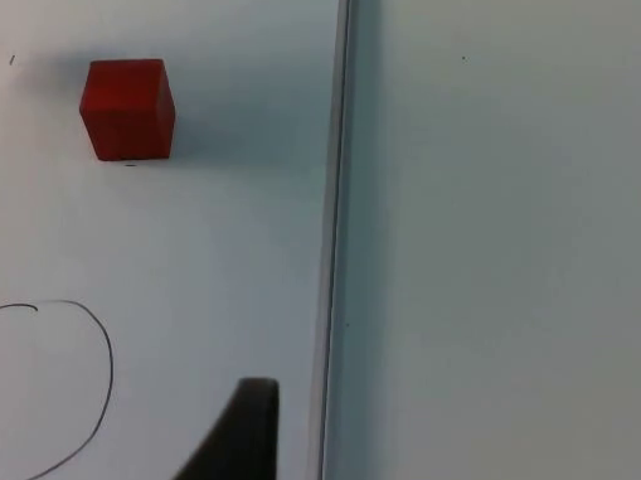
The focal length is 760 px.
> Which way, left or right, would the circle travel in the picture if someone kicked it straight at the red cube @ <127, 110>?
(A) right
(B) left
A
> In a 1x2 grid whose cells are indexed by decreasing x, which cell contains the red cube @ <127, 110>, column 1 or column 0?
(A) column 0
(B) column 1
B
